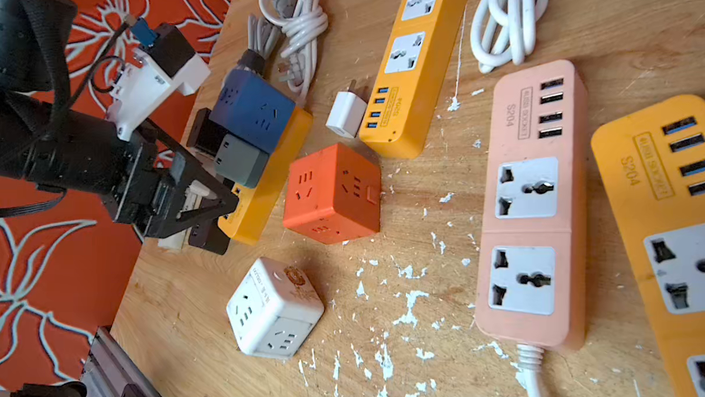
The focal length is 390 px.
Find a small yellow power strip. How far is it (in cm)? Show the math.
Position in the image: (430, 13)
Opposite edges: (386, 50), (446, 69)
Span in the image = sqrt((446 - 386)**2 + (69 - 50)**2) = 63 px
True span ~ 5.5 cm
Depth = focal length * true span / span in the image = 390 * 5.5 / 63 = 34.0 cm
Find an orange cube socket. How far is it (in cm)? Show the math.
Position in the image: (332, 179)
Opposite edges: (287, 193), (379, 194)
Span in the image = sqrt((379 - 287)**2 + (194 - 193)**2) = 92 px
True span ~ 7.8 cm
Depth = focal length * true span / span in the image = 390 * 7.8 / 92 = 33.1 cm
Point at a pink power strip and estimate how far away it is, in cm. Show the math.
Position in the image: (531, 243)
Opposite edges: (529, 344), (533, 67)
Span in the image = sqrt((533 - 529)**2 + (344 - 67)**2) = 277 px
True span ~ 15.7 cm
Depth = focal length * true span / span in the image = 390 * 15.7 / 277 = 22.1 cm
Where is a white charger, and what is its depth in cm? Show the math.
Position in the image: (274, 309)
Opposite edges: (237, 288), (307, 334)
Span in the image = sqrt((307 - 237)**2 + (334 - 288)**2) = 84 px
True span ~ 7.1 cm
Depth = focal length * true span / span in the image = 390 * 7.1 / 84 = 33.0 cm
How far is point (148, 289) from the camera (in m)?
0.61
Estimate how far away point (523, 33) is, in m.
0.27
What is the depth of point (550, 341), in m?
0.20
